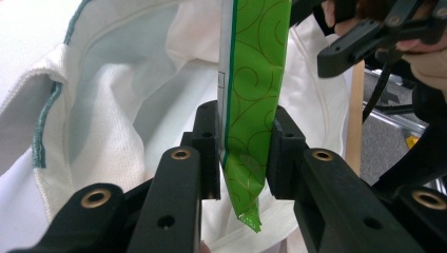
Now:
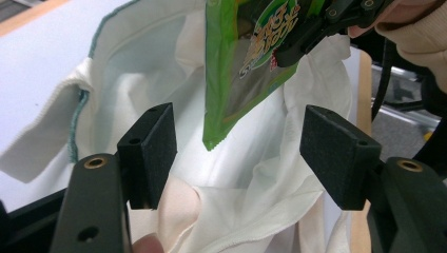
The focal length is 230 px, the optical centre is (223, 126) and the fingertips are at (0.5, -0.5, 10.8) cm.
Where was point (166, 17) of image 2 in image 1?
[157, 4]
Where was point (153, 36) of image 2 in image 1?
[142, 24]
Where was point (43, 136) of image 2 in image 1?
[6, 132]
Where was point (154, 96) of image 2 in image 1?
[140, 90]
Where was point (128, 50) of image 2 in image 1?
[112, 37]
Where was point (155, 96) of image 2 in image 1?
[142, 90]
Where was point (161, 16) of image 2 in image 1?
[152, 3]
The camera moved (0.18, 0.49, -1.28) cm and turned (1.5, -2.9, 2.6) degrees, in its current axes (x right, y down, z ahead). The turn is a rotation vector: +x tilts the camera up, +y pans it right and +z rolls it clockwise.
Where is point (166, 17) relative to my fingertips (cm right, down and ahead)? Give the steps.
Same point in image 1: (157, 4)
Lens distortion: small
Without the rotation = (157, 4) rotated by (-1.5, 2.9, -2.6) degrees = (165, 16)
Disparity in x = 165 − 166 = -1 px, too small to triangulate
Depth ≈ 21.4 cm
Right of the camera ≈ -5.4 cm
Down from the camera ≈ -10.3 cm
Offset = (right, down, depth) − fingertips = (-5.4, -10.3, 21.4) − (0.5, -0.5, 10.8) = (-5.9, -9.8, 10.6) cm
Would closing now pinch that exact spot? no
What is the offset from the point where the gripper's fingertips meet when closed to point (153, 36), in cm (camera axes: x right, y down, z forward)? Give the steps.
Same point in image 1: (142, 24)
Lens distortion: small
Without the rotation = (142, 24) rotated by (-1.5, 2.9, -2.6) degrees = (151, 36)
Disparity in x = 151 − 153 = -2 px, too small to triangulate
Depth ≈ 21.6 cm
Right of the camera ≈ -6.7 cm
Down from the camera ≈ -8.6 cm
Offset = (right, down, depth) − fingertips = (-6.7, -8.6, 21.6) − (0.5, -0.5, 10.8) = (-7.2, -8.1, 10.8) cm
Would closing now pinch that exact spot? no
